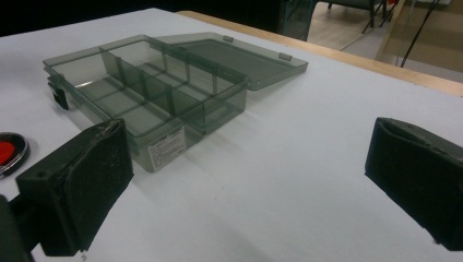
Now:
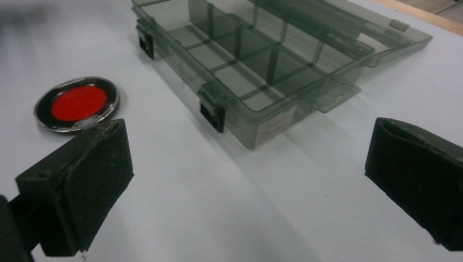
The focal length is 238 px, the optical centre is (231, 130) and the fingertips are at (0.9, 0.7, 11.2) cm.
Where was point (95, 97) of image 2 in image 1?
[1, 151]
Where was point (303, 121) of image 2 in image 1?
[200, 142]
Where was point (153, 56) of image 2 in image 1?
[67, 107]
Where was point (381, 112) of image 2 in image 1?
[269, 126]
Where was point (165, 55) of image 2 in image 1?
[79, 104]
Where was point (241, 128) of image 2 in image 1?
[141, 156]
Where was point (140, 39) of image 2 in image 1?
[53, 94]
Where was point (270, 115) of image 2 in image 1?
[156, 138]
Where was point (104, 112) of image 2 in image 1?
[9, 163]
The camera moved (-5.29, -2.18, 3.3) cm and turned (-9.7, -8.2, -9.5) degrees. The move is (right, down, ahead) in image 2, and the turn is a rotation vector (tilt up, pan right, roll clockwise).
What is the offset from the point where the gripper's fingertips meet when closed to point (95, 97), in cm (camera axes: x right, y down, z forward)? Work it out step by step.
In image 1: (1, 151)
Lens distortion: small
Without the rotation = (1, 151) rotated by (9.7, 8.2, 9.5) degrees = (60, 79)
Disparity in x = 60 − 95 = -35 px
Pixels from centre = 60 − 231 = -171 px
Depth = (focal length × move right − pixels from centre × move ahead) ÷ disparity = (238 × (-5.29) − (-171) × 3.3) ÷ (-35) = (-1259.02 − (-564.3)) ÷ (-35) = -694.72 ÷ (-35) = 19.8 cm
Right of the camera = (x − centre x) × depth ÷ focal length = (95 − 231) × 19.8 ÷ 238 = -11.3 cm
Down from the camera = (y − centre y) × depth ÷ focal length = (97 − 130) × 19.8 ÷ 238 = -2.7 cm
Offset = (right, down, depth) − fingertips = (-11.3, -2.7, 19.8) − (0.9, 0.7, 11.2) = (-12.2, -3.4, 8.6) cm
Would the fingertips close on that exact spot? no
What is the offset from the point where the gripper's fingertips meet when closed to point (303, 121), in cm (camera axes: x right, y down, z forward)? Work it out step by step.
In image 1: (200, 142)
Lens distortion: small
Without the rotation = (200, 142) rotated by (9.7, 8.2, 9.5) degrees = (236, 99)
Disparity in x = 236 − 303 = -67 px
Pixels from centre = 236 − 231 = 5 px
Depth = (focal length × move right − pixels from centre × move ahead) ÷ disparity = (238 × (-5.29) − 5 × 3.3) ÷ (-67) = (-1259.02 − 16.5) ÷ (-67) = -1275.52 ÷ (-67) = 19.0 cm
Right of the camera = (x − centre x) × depth ÷ focal length = (303 − 231) × 19.0 ÷ 238 = 5.7 cm
Down from the camera = (y − centre y) × depth ÷ focal length = (121 − 130) × 19.0 ÷ 238 = -0.7 cm
Offset = (right, down, depth) − fingertips = (5.7, -0.7, 19.0) − (0.9, 0.7, 11.2) = (4.8, -1.4, 7.8) cm
Would the fingertips close on that exact spot? no
